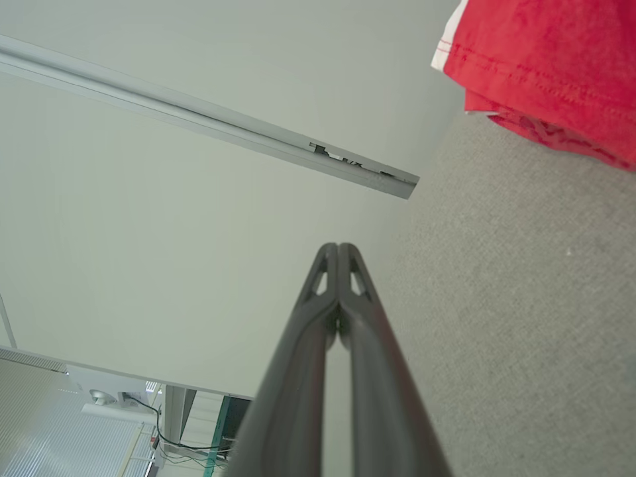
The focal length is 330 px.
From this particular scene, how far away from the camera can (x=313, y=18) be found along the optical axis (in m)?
0.547

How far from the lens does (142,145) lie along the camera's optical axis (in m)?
0.705

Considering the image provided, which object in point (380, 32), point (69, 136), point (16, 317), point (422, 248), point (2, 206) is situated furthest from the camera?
point (16, 317)

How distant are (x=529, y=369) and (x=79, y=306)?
121.8cm

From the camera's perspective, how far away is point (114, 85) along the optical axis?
64.3 cm

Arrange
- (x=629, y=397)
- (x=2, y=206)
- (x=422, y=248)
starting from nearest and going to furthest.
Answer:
1. (x=629, y=397)
2. (x=422, y=248)
3. (x=2, y=206)

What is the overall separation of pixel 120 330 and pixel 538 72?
126.8 centimetres

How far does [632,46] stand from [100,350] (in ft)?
4.781

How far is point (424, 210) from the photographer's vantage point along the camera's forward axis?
1.191ft

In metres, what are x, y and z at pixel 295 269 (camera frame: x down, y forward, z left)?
(0.085, 0.894, 0.060)

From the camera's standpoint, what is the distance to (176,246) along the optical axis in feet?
2.839

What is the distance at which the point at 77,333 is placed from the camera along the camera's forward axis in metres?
1.121

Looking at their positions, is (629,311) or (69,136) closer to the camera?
(629,311)

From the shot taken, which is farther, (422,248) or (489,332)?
(422,248)

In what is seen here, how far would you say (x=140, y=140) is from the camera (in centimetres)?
70.0

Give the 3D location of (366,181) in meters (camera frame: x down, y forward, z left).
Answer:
(-0.130, 0.732, -0.110)

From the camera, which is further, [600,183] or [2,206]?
[2,206]

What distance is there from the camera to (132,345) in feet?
3.745

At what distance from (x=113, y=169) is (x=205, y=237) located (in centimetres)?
24.6

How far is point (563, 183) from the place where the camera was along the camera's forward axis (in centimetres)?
17.9

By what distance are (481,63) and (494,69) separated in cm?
1.3

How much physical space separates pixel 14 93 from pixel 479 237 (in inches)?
34.73

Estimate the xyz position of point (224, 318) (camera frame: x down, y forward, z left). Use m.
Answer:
(0.249, 1.034, 0.290)
